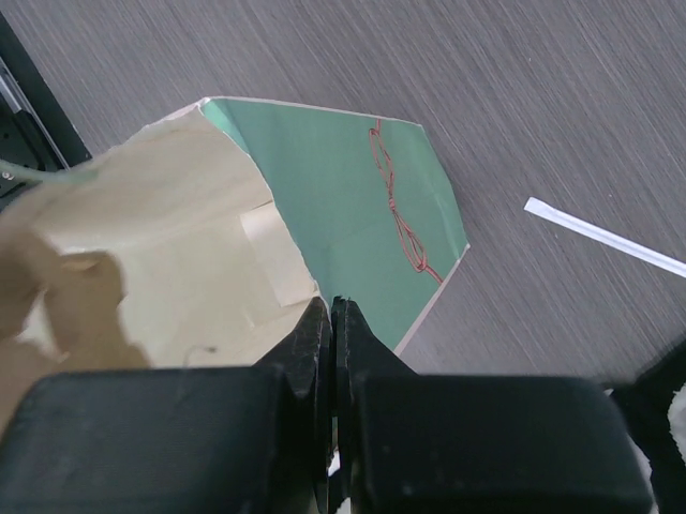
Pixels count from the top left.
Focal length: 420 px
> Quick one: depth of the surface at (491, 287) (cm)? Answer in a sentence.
The surface at (491, 287) sits 42.8 centimetres from the camera.
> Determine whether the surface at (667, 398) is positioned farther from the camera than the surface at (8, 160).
No.
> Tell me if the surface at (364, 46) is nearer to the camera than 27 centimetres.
No.
